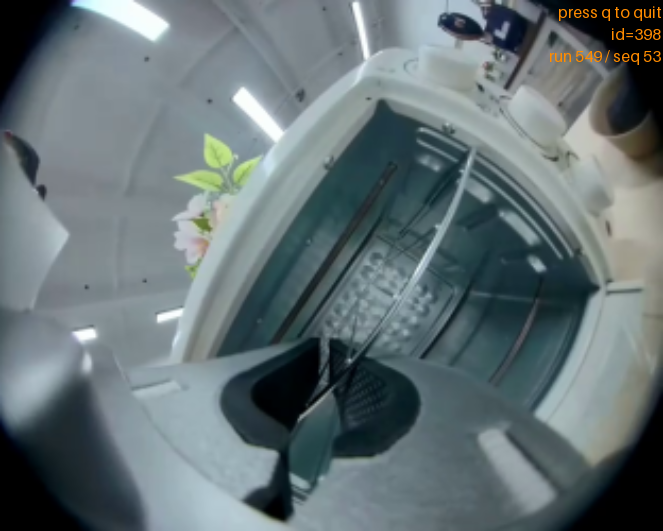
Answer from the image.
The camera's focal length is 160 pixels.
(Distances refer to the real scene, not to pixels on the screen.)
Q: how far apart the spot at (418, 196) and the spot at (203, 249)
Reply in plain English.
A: The distance separating the spot at (418, 196) and the spot at (203, 249) is roughly 24.4 centimetres.
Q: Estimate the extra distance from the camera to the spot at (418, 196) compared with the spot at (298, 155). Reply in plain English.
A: How much farther the spot at (418, 196) is than the spot at (298, 155) from the camera: 6.8 centimetres.
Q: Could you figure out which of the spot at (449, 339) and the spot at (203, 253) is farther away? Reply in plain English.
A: Checking the spot at (449, 339) against the spot at (203, 253), the farther from the camera turns out to be the spot at (449, 339).
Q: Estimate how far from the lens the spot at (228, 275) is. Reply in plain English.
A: The spot at (228, 275) is at a depth of 6.8 centimetres.
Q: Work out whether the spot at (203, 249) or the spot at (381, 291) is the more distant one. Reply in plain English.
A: Depth comparison of the spot at (203, 249) and the spot at (381, 291): the farther is the spot at (381, 291).
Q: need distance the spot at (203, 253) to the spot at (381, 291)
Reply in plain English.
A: In the real scene, the spot at (203, 253) and the spot at (381, 291) are separated by 28.8 centimetres, point to point.
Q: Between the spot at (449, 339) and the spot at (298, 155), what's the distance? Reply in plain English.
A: The estimated distance from the spot at (298, 155) to the spot at (449, 339) is 29.4 centimetres.
